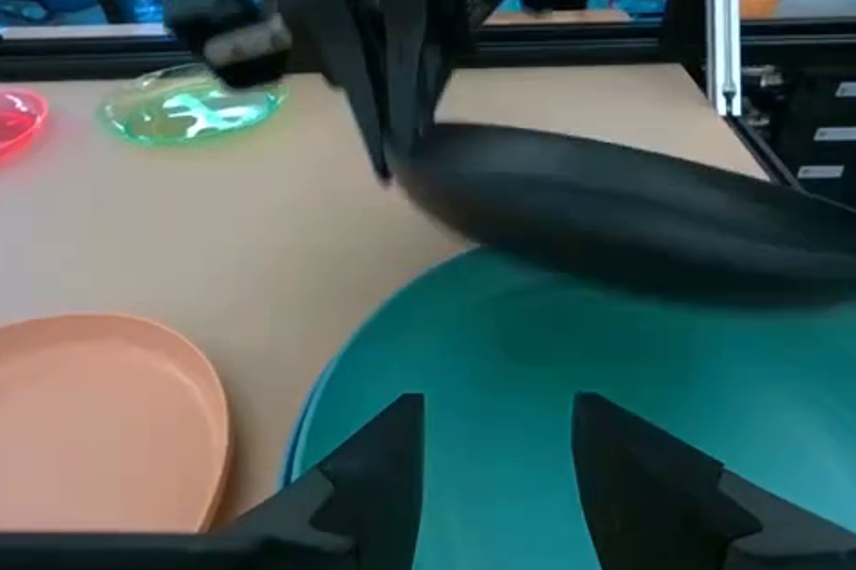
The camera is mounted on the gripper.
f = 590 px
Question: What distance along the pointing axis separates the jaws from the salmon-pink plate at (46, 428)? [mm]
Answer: It's 127 millimeters.

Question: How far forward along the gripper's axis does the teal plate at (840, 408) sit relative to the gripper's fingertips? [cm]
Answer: Roughly 11.0 centimeters.

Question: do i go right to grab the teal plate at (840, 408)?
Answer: yes

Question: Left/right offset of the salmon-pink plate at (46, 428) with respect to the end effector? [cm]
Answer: Just about 18.7 centimeters to the left.

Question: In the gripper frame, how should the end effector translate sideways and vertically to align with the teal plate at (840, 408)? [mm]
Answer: Go 150 millimeters to the right and 60 millimeters down.

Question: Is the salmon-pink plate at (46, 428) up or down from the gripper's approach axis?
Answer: You'd move down.

